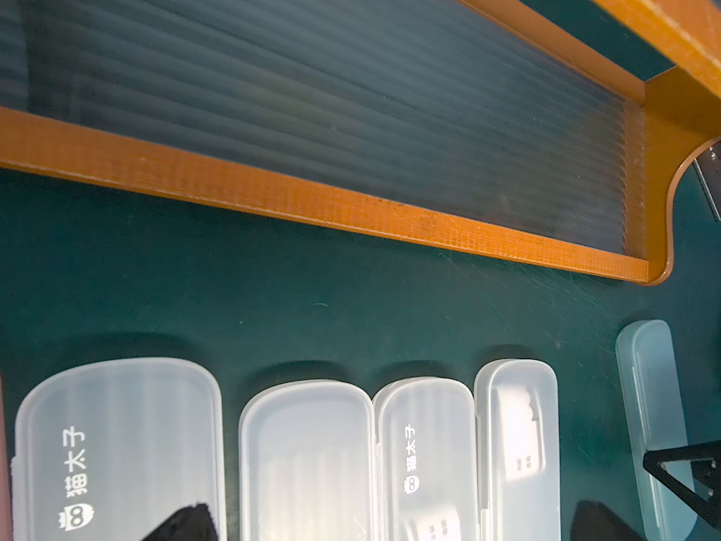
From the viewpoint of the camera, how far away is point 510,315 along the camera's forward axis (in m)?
0.284

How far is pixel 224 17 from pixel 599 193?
0.312 metres

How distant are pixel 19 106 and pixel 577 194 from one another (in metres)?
0.353

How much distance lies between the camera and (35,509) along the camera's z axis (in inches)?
5.94

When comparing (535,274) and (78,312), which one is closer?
(78,312)

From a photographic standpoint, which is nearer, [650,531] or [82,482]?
[82,482]

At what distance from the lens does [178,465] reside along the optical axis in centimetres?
17.1

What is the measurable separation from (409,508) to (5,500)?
0.607 ft

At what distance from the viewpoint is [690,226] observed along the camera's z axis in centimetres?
41.5

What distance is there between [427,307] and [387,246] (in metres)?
0.048

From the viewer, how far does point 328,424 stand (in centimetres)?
20.2

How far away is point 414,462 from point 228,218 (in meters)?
0.169

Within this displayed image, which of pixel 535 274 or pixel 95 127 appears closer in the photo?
pixel 95 127

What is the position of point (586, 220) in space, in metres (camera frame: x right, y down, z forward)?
(0.199, -0.040, 0.314)

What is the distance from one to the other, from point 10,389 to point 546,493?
323mm

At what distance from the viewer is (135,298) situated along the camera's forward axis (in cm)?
18.4

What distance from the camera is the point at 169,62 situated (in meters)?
0.193

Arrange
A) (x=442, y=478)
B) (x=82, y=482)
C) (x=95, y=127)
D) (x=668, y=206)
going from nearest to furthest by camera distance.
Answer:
(x=82, y=482) → (x=95, y=127) → (x=442, y=478) → (x=668, y=206)

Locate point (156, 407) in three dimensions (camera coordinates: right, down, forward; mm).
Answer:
(-89, 57, 172)

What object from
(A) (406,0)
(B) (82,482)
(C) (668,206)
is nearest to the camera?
(B) (82,482)

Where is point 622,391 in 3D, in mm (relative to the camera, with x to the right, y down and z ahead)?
(257, 111, 338)

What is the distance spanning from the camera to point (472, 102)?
0.272 meters

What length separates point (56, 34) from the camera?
0.176 m
